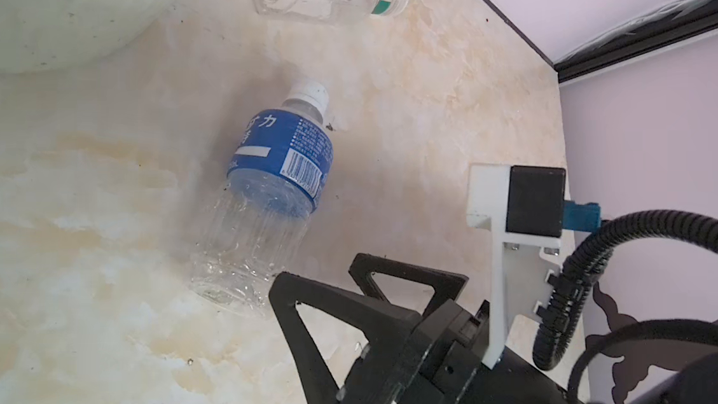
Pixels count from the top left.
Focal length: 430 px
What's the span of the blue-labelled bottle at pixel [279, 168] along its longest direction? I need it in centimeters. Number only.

16.2

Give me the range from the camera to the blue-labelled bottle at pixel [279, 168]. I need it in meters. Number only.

0.266

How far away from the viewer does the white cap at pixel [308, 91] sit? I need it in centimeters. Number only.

31.5

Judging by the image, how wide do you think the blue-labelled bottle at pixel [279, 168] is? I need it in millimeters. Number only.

61

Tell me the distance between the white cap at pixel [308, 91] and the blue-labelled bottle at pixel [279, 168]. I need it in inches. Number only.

2.9

